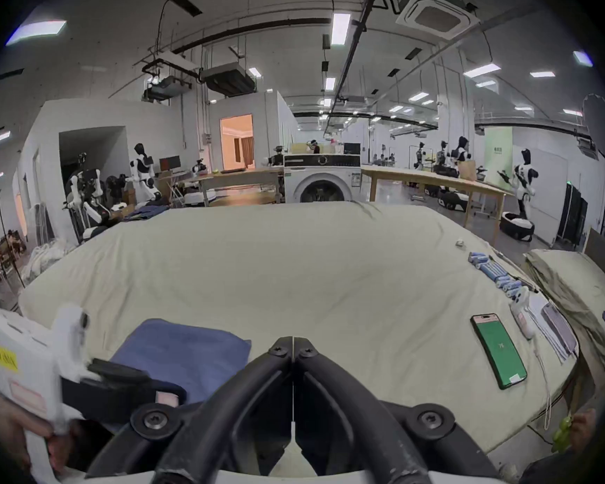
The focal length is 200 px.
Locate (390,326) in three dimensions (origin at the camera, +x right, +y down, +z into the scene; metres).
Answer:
(0.148, 0.137, 0.289)

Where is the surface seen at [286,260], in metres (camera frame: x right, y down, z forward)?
(-0.041, 0.046, 0.500)

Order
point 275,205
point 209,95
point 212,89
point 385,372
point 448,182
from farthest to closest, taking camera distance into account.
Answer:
1. point 209,95
2. point 212,89
3. point 448,182
4. point 275,205
5. point 385,372

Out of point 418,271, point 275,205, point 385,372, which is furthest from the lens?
point 275,205

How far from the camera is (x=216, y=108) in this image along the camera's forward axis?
516.2cm

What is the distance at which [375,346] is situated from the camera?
0.837 ft

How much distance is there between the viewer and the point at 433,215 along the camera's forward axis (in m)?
0.90

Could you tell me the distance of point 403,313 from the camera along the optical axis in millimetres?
312

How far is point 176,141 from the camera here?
4785mm

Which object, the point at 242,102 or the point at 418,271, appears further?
the point at 242,102

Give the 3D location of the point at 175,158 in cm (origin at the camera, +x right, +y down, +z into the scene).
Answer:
(-354.3, -242.6, 452.2)

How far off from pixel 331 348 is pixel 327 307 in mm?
91

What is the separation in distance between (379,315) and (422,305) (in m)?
0.10

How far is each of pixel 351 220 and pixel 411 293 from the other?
468 millimetres

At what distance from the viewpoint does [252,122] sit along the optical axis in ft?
17.82

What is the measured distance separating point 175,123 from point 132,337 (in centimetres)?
684.6

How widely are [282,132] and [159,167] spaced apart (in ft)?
13.20

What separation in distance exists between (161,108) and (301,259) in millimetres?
6621

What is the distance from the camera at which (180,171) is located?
470.8cm

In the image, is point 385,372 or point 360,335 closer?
point 385,372

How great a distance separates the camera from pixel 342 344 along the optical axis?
0.26 metres

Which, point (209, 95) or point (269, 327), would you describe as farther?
point (209, 95)

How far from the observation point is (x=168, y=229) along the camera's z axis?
76.1cm
